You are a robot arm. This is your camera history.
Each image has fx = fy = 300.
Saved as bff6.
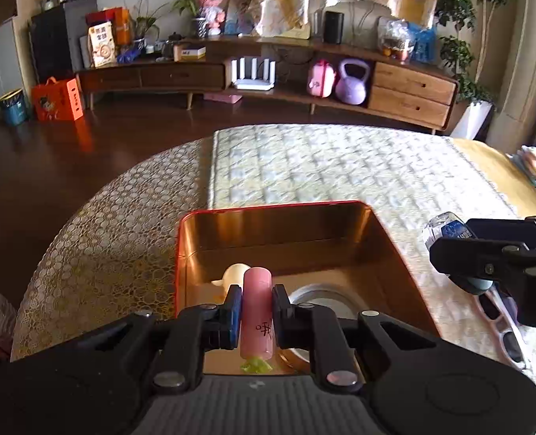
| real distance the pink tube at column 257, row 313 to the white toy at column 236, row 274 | 0.11m |
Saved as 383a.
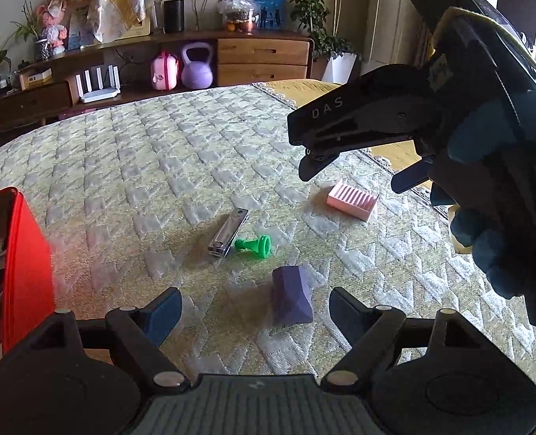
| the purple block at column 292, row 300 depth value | 0.17m |
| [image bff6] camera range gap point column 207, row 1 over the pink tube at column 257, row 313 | 1.32m |
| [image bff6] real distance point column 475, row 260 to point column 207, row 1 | 1.98m |
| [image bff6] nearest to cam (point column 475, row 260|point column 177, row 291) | point column 475, row 260 |
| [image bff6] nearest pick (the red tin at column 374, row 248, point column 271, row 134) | the red tin at column 374, row 248 |
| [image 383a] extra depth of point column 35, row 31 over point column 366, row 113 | 0.94m |
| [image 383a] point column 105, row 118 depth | 0.38m |
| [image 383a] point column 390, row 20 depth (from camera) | 1.31m |
